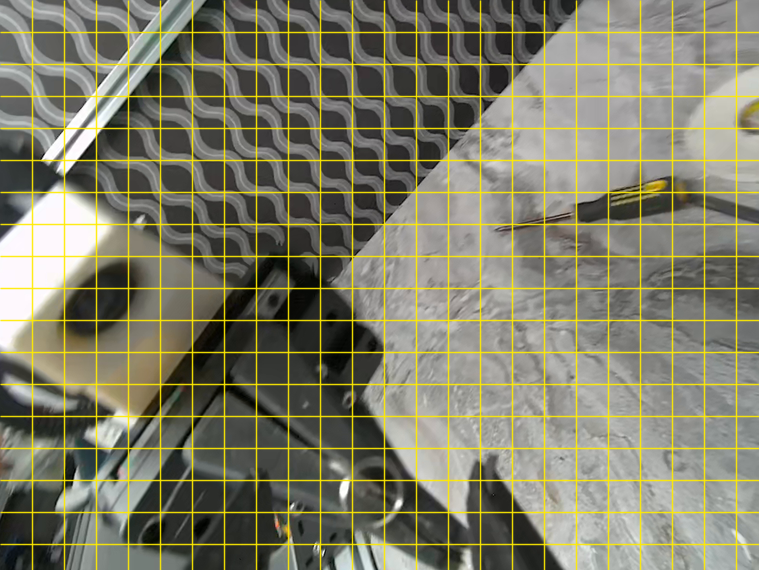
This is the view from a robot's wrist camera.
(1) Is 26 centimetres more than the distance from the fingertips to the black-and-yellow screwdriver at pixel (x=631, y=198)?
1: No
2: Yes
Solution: 1: No
